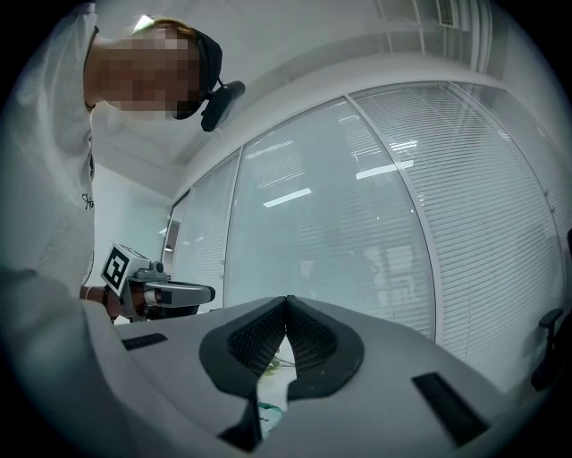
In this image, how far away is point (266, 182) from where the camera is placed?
88.4 centimetres

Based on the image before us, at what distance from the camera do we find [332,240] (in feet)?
1.874

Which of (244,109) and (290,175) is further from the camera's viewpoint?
(244,109)

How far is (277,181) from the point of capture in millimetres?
835

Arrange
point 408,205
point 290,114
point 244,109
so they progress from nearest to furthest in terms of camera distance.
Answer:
point 408,205 → point 290,114 → point 244,109

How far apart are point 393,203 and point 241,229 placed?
2.790ft

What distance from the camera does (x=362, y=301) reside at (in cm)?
44.4

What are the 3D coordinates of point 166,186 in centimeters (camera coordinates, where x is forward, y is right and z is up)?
(208.3, -238.1, 88.3)

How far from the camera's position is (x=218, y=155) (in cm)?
150.3

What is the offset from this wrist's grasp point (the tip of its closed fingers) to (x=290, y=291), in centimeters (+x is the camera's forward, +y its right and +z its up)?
(48.9, 2.2, -22.7)

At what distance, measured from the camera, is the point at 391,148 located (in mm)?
512

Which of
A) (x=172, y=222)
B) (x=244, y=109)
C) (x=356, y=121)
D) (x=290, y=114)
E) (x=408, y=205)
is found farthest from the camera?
(x=172, y=222)

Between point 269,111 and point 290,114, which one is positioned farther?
point 269,111

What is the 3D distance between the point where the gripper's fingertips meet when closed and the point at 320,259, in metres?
0.496

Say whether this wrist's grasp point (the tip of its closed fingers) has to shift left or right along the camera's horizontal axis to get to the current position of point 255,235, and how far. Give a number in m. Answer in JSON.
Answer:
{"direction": "left", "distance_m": 0.183}

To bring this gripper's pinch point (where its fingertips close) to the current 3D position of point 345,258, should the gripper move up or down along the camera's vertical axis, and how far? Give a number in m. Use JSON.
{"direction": "down", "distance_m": 0.058}

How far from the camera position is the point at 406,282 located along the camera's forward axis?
38.2 centimetres

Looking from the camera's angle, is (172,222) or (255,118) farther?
(172,222)

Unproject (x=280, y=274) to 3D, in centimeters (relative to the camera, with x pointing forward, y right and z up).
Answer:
(64.5, -3.2, -21.2)

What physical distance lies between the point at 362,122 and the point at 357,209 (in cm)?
61.6

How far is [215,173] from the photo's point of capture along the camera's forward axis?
1399mm

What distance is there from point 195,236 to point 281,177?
1.035 m

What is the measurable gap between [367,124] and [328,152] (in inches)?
12.53

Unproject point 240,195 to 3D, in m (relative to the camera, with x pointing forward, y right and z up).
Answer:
(0.986, -0.352, 0.272)

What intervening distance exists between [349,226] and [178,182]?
3.264 meters

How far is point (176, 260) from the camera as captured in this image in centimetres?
132.0

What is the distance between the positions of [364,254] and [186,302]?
564mm
